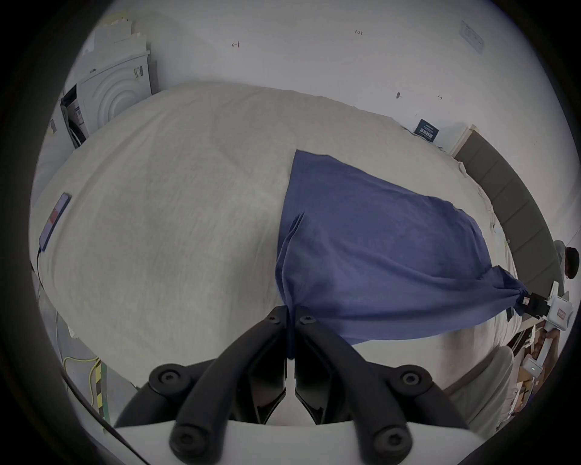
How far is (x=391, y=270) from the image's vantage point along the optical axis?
21.6 cm

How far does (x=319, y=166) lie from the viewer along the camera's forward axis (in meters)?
0.306

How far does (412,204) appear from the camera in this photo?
305 millimetres

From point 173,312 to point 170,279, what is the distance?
41mm

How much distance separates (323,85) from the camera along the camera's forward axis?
0.728m

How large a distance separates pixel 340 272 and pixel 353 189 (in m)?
0.163

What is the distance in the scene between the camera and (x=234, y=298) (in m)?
0.174

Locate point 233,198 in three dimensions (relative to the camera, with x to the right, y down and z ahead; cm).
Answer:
(-8.6, -5.1, 24.3)

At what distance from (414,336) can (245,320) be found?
23.6cm

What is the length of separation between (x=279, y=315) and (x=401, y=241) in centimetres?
24.8

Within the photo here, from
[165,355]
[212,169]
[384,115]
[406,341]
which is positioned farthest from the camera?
[384,115]

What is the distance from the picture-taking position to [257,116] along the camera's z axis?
407mm

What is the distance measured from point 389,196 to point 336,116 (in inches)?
17.00

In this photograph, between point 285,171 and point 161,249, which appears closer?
point 161,249

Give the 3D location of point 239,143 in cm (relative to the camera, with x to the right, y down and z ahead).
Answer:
(-10.8, -18.8, 31.9)

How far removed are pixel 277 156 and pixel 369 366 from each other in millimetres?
336

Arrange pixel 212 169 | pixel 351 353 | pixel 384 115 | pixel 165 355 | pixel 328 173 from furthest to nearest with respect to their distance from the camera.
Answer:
pixel 384 115 > pixel 328 173 > pixel 212 169 > pixel 165 355 > pixel 351 353

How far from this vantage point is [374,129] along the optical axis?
21.39 inches

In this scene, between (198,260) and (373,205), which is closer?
(198,260)

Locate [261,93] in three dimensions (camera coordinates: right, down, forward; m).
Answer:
(-0.130, -0.617, 0.587)

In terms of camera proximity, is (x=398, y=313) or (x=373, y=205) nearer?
(x=398, y=313)

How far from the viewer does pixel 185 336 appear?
14.0 cm

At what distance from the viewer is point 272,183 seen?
272 millimetres
